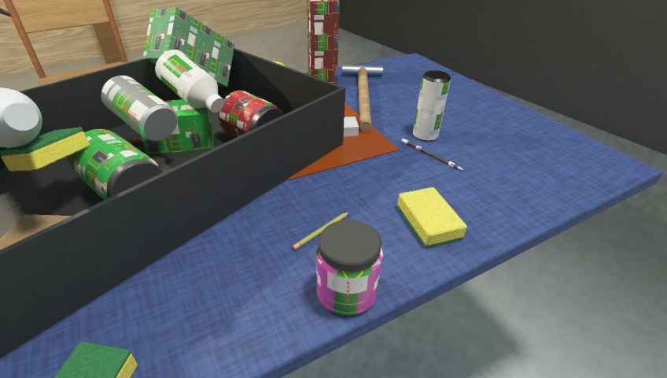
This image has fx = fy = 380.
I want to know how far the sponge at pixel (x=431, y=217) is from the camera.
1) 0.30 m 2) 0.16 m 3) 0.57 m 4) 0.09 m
3) 0.57 m

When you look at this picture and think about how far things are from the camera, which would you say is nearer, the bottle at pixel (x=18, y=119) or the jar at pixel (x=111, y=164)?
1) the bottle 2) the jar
1) the bottle

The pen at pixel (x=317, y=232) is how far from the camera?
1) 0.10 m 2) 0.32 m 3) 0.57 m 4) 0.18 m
3) 0.57 m

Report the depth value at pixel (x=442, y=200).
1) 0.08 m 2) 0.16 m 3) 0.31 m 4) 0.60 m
4) 0.60 m

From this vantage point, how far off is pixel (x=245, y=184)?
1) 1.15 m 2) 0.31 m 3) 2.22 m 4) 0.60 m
4) 0.60 m

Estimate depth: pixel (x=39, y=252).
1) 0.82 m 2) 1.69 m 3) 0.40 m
3) 0.40 m

